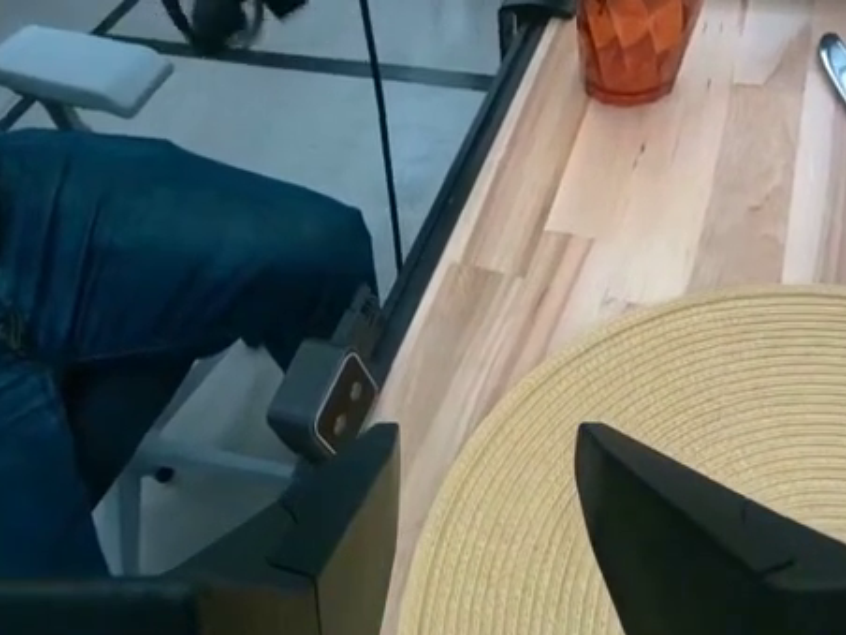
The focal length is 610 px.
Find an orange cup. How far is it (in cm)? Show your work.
Position in the image: (637, 30)
Opposite edges: (581, 52), (684, 52)
Apparent size = 684 - 581 = 103 px
Real size ≈ 6.3 cm
Distance from the camera = focal length * real size / apparent size = 610 * 6.3 / 103 = 37.3 cm
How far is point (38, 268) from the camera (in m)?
0.590
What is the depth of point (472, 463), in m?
0.291
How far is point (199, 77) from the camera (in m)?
1.910
